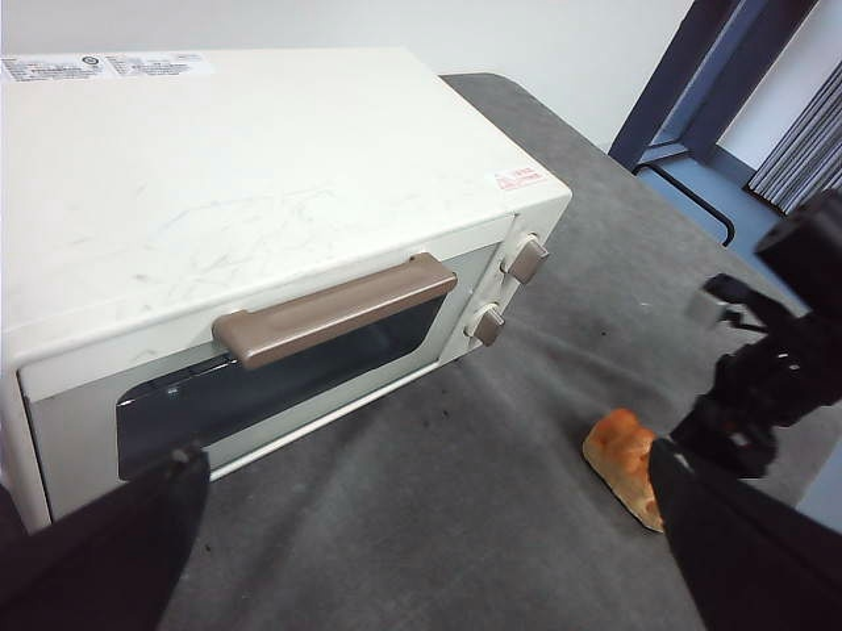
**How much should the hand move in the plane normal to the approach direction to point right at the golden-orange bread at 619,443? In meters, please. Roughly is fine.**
0.16 to the right, 0.21 down

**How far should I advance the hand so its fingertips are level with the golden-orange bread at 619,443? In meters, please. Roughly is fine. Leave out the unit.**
0.34

